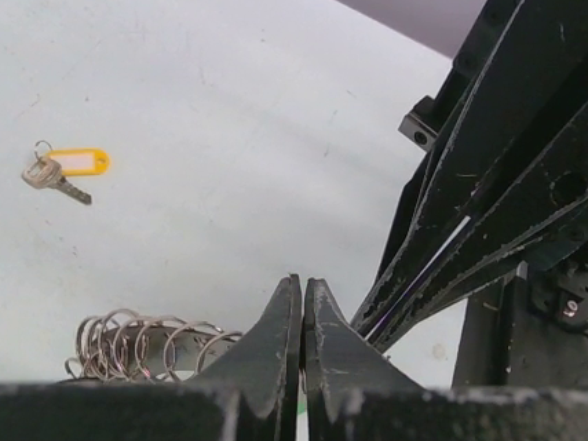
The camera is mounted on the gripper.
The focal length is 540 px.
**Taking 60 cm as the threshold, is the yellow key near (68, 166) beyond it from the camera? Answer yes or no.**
No

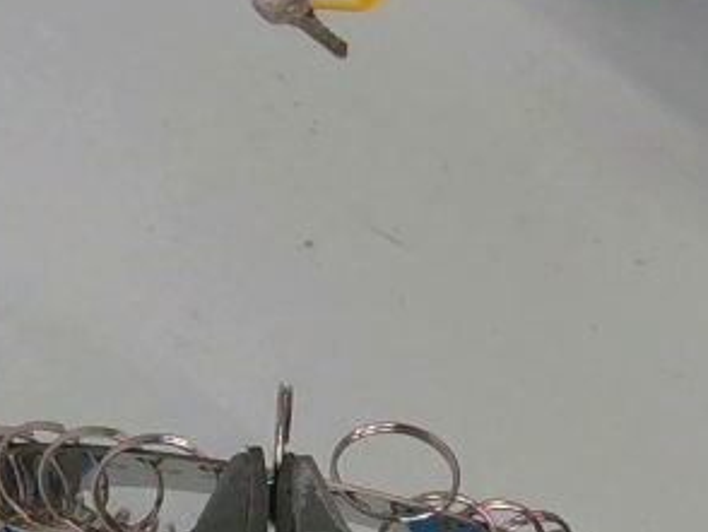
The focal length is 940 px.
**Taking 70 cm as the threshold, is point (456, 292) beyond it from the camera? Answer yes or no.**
No

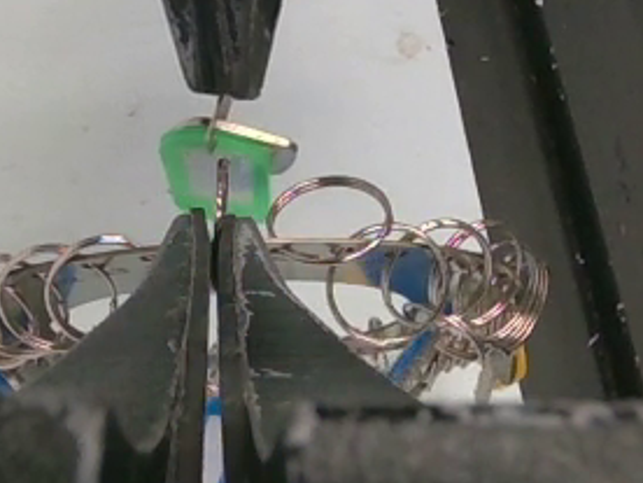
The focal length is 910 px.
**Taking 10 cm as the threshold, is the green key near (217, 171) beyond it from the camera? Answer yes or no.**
Yes

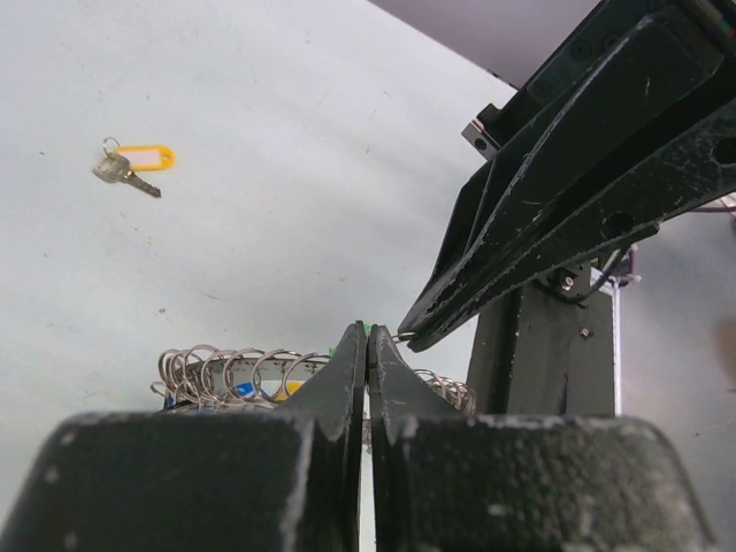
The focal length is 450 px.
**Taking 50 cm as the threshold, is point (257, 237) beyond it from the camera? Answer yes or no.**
No

